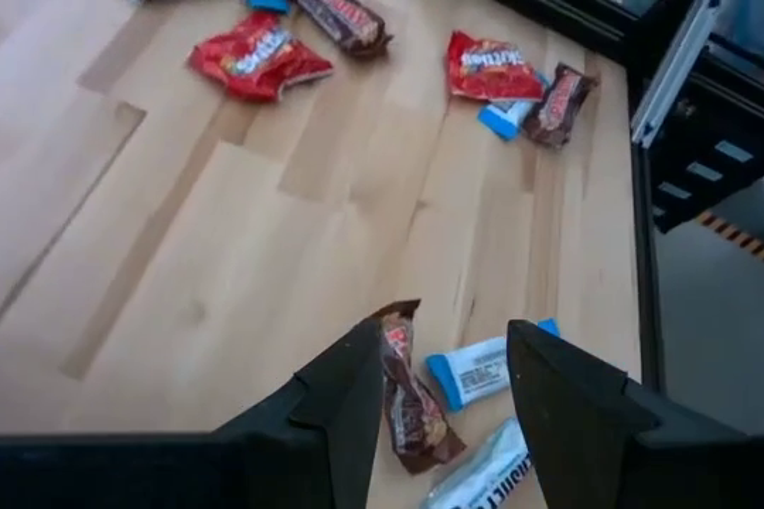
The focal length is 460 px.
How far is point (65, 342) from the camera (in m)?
0.213
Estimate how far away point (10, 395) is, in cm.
19.8
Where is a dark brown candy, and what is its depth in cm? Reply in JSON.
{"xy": [427, 444], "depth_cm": 23.4}
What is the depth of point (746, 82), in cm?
51.6
